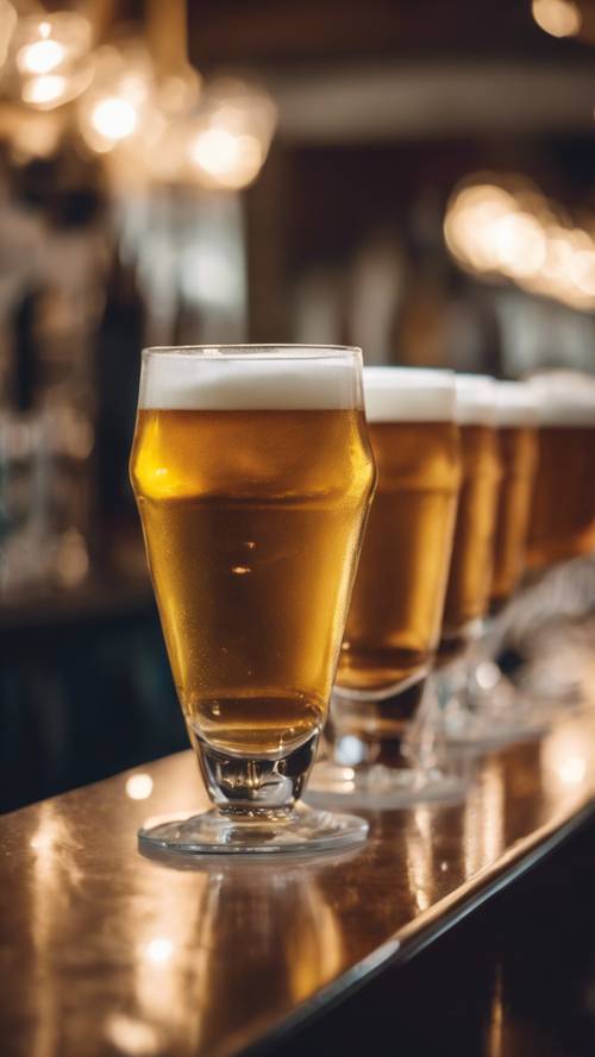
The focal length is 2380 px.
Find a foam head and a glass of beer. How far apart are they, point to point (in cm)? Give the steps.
Foam head: at (250, 377), depth ≈ 79.2 cm
Glass of beer: at (252, 571), depth ≈ 79.0 cm
Difference across the image ≈ 6.4 cm
Depth difference = 79.2 - 79.0 = 0.2 cm
Straight-line distance = √(difference across the image² + depth difference²) = √(6.4² + 0.2²) = 6.4 cm
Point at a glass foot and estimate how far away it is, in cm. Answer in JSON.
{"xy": [255, 834], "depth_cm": 78.1}
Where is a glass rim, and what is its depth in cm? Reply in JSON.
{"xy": [256, 351], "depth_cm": 79.7}
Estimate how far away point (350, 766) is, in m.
0.927
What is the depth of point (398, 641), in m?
0.926
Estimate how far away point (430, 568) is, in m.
0.933
